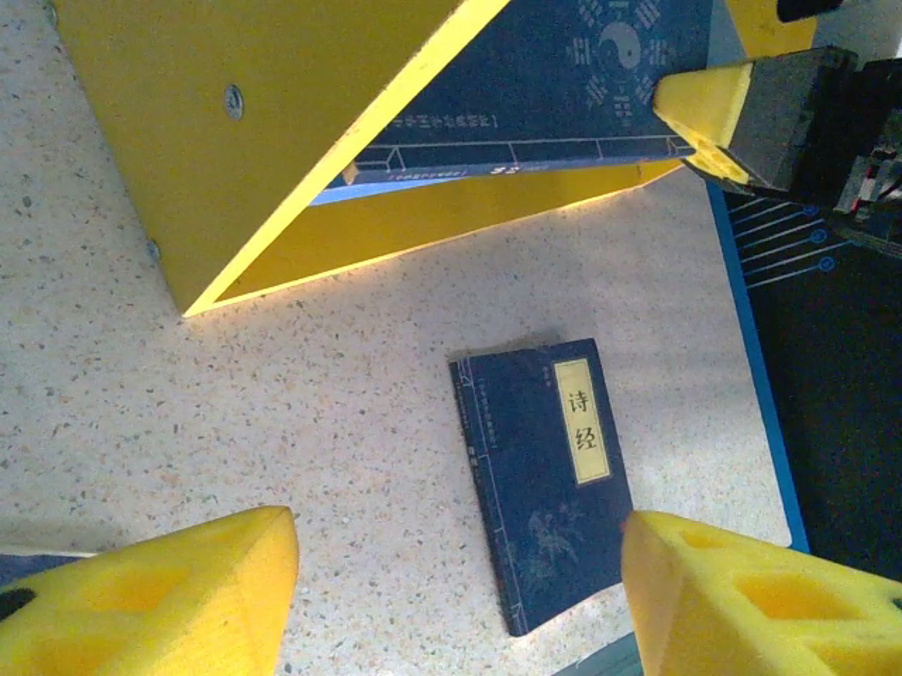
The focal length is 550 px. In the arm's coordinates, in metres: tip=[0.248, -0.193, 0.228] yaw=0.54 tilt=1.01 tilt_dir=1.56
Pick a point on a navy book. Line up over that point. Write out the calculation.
Navy book: pixel (546, 461)
Going straight down, the gripper lands at: (163, 528)
Offset right in the picture: about 0.242 m
Offset up in the picture: about 0.048 m
Picture right, in the arm's axes = (cos(yaw), sin(yaw)) = (cos(0.54), sin(0.54)) = (0.858, 0.514)
Picture up, in the arm's axes = (-sin(yaw), cos(yaw)) = (-0.514, 0.858)
Move = offset right * picture right + offset up * picture up = 0.242 * (0.858, 0.514) + 0.048 * (-0.514, 0.858) = (0.183, 0.166) m
Goal = tip + move = (0.248, -0.193) + (0.183, 0.166) = (0.431, -0.027) m
Length of the move = sqrt(0.183^2 + 0.166^2) = 0.247 m
Already lined up (within 0.02 m)? 0.247 >= 0.02, so no
